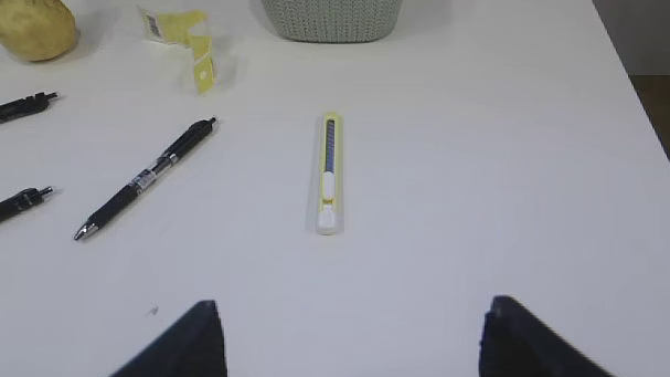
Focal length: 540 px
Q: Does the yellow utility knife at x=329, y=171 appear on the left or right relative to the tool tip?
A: left
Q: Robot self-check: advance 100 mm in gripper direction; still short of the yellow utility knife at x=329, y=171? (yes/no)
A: yes
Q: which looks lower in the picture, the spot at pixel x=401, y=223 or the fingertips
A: the fingertips
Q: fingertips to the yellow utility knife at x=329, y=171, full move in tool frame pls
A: left 10 mm, down 82 mm and forward 295 mm
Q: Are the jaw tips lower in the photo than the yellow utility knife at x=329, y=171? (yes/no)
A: yes
